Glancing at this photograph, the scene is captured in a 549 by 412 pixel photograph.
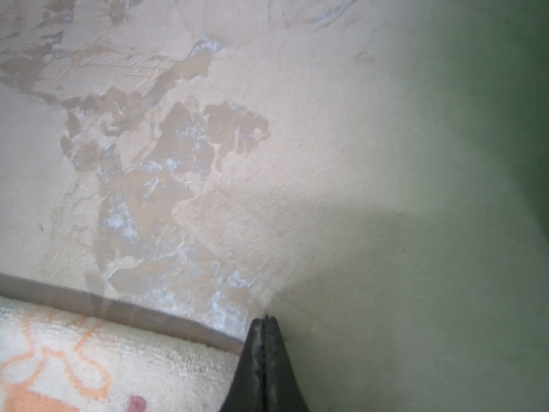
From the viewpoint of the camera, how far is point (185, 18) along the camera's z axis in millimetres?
135

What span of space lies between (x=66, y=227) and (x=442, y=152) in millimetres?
191

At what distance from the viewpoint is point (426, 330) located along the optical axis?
0.09 meters

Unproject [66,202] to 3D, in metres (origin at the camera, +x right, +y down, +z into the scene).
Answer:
(-0.118, -0.002, 0.126)

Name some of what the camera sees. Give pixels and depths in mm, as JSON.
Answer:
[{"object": "floor", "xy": [329, 179], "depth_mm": 107}]

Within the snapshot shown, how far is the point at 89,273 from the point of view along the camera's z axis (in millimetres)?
116

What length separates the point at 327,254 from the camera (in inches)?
4.00

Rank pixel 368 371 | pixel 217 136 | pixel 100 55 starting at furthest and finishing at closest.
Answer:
pixel 100 55
pixel 217 136
pixel 368 371

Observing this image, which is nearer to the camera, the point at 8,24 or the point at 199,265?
the point at 199,265

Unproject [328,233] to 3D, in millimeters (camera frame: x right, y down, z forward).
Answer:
(23, 11, 103)

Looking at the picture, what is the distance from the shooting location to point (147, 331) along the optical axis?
107mm

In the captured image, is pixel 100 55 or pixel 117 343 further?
pixel 100 55

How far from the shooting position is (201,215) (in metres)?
0.11

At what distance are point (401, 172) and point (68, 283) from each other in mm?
172

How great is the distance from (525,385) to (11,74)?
12.27 inches

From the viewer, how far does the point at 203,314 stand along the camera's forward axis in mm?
105

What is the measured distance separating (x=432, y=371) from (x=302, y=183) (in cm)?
8.3

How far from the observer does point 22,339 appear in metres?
0.11
